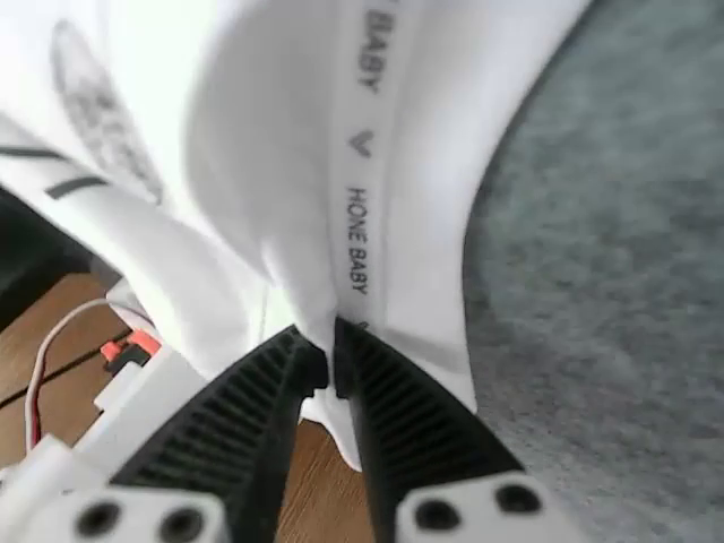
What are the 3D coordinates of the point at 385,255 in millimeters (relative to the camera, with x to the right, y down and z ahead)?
(7, -2, 114)

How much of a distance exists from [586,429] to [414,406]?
0.06 m

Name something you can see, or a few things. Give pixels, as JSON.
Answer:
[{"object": "printed neck tape", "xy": [360, 170]}]

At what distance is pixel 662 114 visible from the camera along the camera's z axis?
6.8cm

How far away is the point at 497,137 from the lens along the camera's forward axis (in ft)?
0.27

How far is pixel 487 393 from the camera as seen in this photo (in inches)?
5.74

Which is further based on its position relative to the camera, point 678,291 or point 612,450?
point 612,450

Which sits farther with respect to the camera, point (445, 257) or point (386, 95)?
point (445, 257)

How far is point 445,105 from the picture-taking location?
0.269 feet

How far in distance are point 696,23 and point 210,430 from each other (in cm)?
9.2

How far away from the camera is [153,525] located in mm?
71

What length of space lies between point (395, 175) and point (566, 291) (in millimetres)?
40

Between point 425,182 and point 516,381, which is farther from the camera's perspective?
point 516,381

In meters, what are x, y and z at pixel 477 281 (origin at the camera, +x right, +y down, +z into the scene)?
(0.027, 0.004, 0.112)

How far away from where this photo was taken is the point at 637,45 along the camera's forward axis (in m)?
0.06

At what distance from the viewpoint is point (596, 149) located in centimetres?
7.6

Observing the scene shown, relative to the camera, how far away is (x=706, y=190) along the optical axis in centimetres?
7.2
